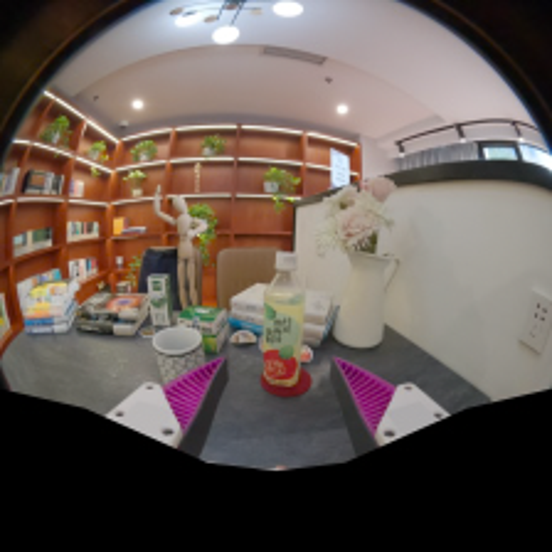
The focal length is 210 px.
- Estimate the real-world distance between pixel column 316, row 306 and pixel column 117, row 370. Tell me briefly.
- Somewhere around 0.45 metres.
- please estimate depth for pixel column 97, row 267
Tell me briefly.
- 2.18 metres.
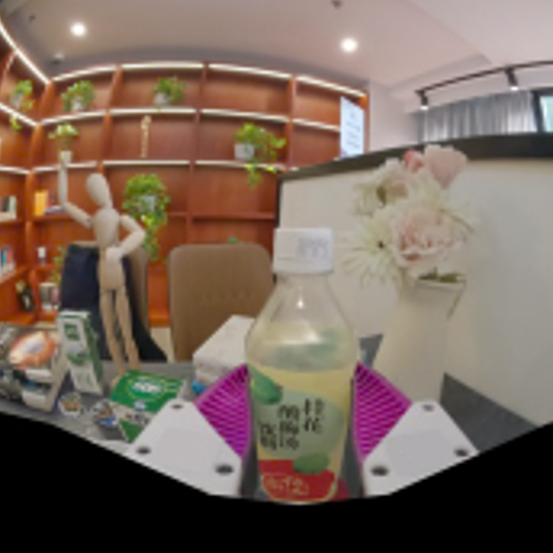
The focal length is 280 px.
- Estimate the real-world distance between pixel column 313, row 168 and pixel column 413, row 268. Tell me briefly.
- Somewhere around 0.76 metres.
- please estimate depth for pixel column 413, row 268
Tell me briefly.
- 0.25 metres.
